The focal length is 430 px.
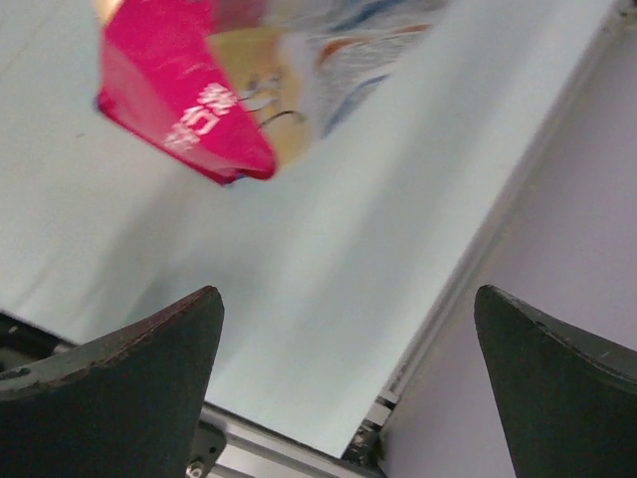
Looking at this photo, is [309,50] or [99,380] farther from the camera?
[309,50]

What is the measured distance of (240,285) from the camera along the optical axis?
39.1 cm

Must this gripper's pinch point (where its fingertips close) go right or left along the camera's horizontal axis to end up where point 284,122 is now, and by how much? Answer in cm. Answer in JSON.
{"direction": "left", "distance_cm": 2.5}

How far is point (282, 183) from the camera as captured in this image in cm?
39.1

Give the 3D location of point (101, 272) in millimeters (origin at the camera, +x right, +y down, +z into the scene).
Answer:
(-170, 26, 346)

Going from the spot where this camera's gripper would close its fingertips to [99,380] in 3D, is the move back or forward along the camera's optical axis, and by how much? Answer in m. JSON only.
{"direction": "back", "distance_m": 0.070}

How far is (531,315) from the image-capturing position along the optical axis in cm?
10.4

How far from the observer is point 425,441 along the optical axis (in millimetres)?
483

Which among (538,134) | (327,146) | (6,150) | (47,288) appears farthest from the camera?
(538,134)

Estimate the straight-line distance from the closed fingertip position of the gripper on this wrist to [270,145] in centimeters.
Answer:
8.4

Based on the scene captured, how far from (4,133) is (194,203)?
134 mm

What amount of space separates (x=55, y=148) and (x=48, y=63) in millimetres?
59

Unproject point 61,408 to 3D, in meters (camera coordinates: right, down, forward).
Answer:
(-0.040, 0.027, 0.069)

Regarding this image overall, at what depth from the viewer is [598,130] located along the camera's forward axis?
53.5 cm

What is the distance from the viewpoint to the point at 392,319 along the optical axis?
461 millimetres

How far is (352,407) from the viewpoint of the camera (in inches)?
18.04

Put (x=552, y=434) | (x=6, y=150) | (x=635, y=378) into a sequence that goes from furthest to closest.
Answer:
(x=6, y=150) → (x=552, y=434) → (x=635, y=378)

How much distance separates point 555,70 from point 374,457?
0.52 m

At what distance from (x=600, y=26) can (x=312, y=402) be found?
1.907ft

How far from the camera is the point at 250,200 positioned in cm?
38.3

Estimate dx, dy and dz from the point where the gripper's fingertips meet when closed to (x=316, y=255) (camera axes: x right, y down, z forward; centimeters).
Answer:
(-1.1, -0.2, 26.6)

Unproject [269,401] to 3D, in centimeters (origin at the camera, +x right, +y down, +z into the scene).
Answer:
(-4.7, 15.8, 41.9)

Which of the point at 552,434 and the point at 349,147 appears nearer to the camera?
the point at 552,434

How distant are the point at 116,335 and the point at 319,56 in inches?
6.09

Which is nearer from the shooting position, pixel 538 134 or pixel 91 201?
pixel 91 201

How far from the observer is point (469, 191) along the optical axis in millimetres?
475

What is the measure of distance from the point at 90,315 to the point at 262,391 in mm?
167
